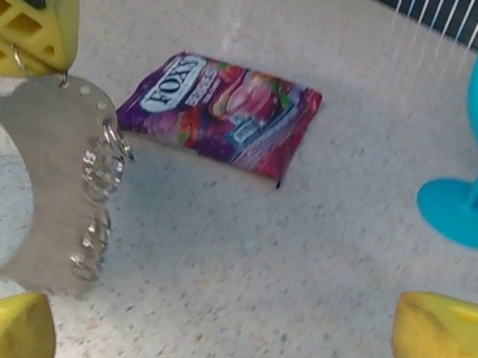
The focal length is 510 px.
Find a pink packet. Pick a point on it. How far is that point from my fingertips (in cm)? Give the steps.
Where the fingertips would meet: at (223, 319), depth ≈ 9.3 cm
Pink packet: at (244, 117), depth ≈ 42.9 cm
Forward = object depth - fingertip depth = 42.9 - 9.3 = 33.6 cm
Right of the fingertips ≈ 2.3 cm
Down from the fingertips ≈ -4.5 cm
Total distance = √(forward² + right² + down²) = √(33.6² + 2.3² + (-4.5)²) = 34.0 cm
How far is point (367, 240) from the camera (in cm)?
37.6
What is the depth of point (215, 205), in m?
0.390
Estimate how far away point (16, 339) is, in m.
0.079
